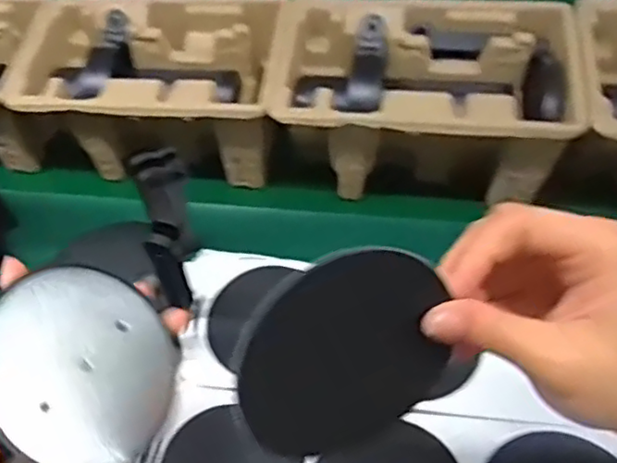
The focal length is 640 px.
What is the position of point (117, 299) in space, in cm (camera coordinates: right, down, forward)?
(-9.7, 3.5, 30.9)

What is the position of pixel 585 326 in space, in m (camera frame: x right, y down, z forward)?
(0.105, 0.039, 0.265)

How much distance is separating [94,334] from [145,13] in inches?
15.10

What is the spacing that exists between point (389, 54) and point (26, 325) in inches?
15.50

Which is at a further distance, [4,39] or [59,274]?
[4,39]

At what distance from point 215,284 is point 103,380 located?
8.06 inches

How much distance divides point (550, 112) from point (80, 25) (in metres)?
0.410

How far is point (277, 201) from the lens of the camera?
0.586 meters

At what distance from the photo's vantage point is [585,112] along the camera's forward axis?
48.9cm

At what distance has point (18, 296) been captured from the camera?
0.909 ft

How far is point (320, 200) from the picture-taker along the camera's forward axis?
58.6 cm

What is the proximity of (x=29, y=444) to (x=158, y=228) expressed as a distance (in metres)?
0.176

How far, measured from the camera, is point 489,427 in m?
0.416

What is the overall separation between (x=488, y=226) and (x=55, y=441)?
0.202 m

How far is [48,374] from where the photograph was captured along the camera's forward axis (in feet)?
0.899

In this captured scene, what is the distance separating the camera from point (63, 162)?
0.615 meters

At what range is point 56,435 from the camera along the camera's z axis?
265 mm

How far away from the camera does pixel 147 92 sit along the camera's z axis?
52.4 centimetres

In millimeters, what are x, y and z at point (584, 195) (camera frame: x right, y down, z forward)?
(221, -26, 568)
